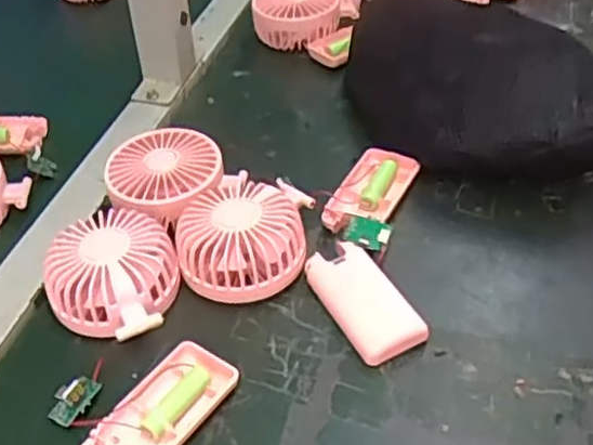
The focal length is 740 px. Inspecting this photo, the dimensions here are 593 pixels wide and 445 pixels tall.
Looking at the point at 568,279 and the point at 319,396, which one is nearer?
the point at 319,396

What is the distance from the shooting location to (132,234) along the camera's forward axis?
487mm

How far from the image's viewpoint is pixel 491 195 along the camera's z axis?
55.7 cm

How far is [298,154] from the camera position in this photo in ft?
2.025

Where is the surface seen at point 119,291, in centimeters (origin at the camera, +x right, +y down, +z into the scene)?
(-11.1, 4.4, 46.2)

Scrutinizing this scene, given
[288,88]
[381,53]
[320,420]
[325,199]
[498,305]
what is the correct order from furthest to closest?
[288,88], [381,53], [325,199], [498,305], [320,420]

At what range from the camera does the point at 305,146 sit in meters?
0.622

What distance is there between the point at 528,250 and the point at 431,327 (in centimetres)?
10.6

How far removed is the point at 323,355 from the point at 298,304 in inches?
1.72

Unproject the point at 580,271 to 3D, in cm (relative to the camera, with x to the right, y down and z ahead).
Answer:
(18.8, 3.2, 50.1)

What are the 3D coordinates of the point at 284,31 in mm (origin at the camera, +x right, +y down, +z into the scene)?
(-12, -185, 713)

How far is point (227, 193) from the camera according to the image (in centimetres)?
51.6

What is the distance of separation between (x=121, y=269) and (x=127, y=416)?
9.4 cm

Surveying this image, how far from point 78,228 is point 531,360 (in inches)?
11.76

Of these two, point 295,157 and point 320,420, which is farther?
point 295,157

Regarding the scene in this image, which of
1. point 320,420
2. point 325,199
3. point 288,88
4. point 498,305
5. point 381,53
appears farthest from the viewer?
point 288,88

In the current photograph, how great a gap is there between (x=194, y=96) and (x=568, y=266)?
356 millimetres

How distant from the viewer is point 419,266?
1.664 ft

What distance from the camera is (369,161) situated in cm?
57.9

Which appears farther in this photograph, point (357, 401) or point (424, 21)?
point (424, 21)

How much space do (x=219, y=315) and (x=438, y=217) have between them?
7.08 inches

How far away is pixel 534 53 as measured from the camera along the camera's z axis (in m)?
0.553

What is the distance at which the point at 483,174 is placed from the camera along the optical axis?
56.3 centimetres
